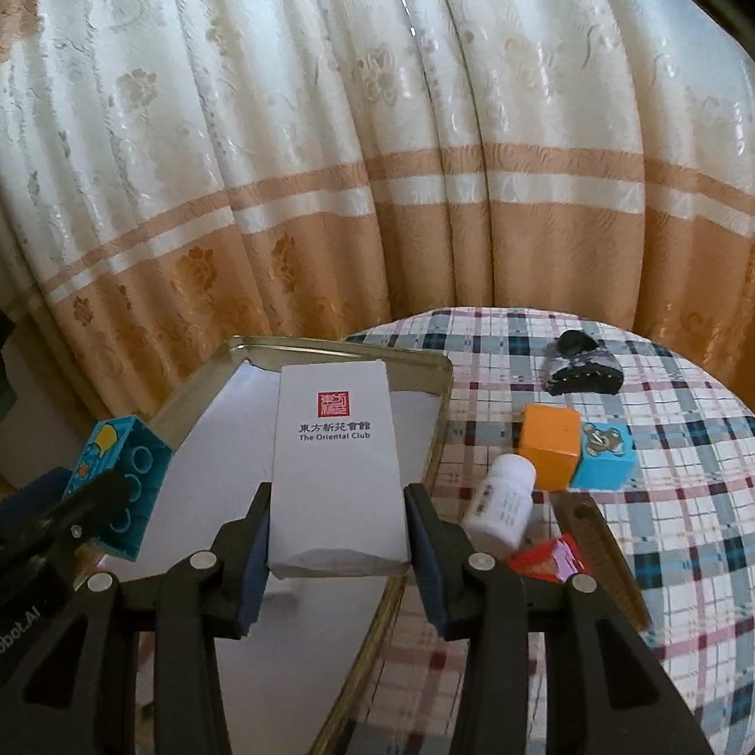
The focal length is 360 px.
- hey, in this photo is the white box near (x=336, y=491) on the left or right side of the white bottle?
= left
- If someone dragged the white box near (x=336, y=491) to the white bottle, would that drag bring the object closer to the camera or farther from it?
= farther
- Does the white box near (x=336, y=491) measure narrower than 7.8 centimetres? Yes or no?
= Yes.
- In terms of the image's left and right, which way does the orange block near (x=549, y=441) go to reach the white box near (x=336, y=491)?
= left
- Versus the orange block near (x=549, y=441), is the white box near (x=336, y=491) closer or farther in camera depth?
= closer
